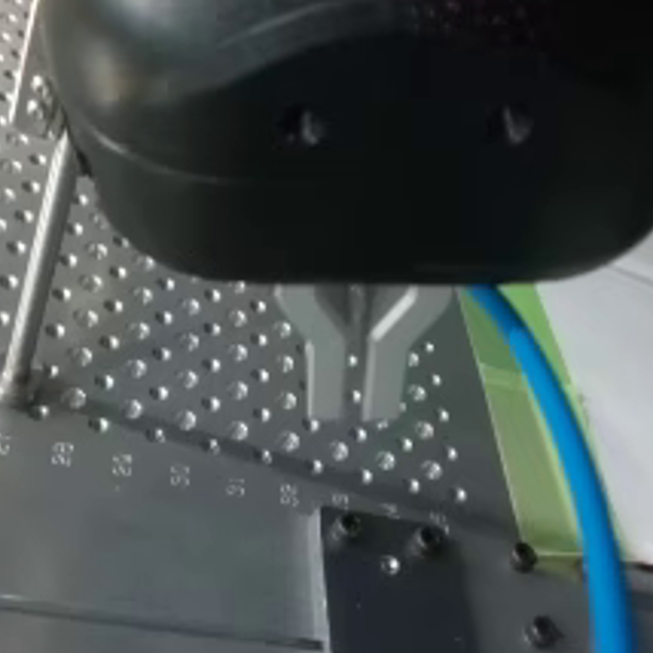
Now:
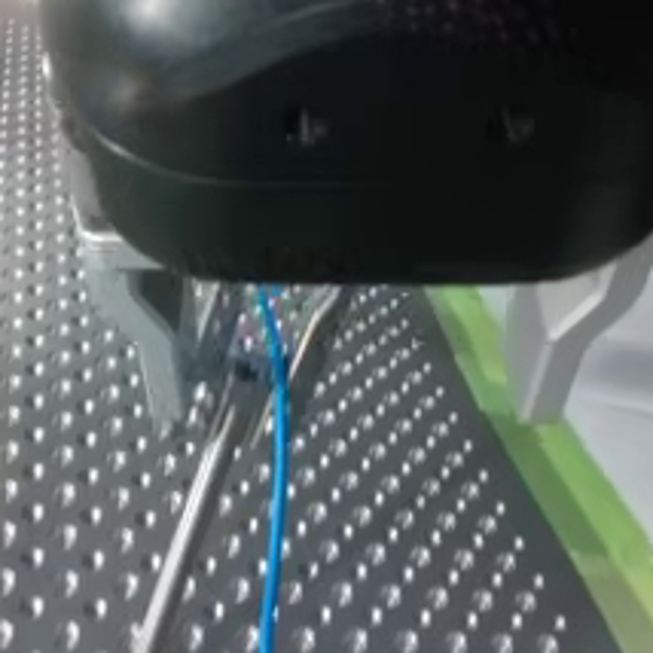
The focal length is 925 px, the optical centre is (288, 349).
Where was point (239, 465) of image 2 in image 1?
hidden
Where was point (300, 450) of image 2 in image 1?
hidden
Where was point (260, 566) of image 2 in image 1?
[166, 316]
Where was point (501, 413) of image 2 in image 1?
hidden
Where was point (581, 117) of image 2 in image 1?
on the gripper
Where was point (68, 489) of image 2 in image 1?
[4, 224]
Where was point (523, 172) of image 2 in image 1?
on the gripper
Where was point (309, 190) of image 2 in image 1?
on the gripper
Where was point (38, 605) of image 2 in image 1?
out of view
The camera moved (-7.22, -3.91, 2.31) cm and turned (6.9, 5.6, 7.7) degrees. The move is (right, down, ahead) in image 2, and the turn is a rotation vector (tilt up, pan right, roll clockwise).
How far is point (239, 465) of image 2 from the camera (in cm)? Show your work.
Match in image 1: hidden, so can't triangulate
Estimated depth ≈ 37.9 cm
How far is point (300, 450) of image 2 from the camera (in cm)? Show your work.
Match in image 1: hidden, so can't triangulate
Estimated depth ≈ 39.9 cm
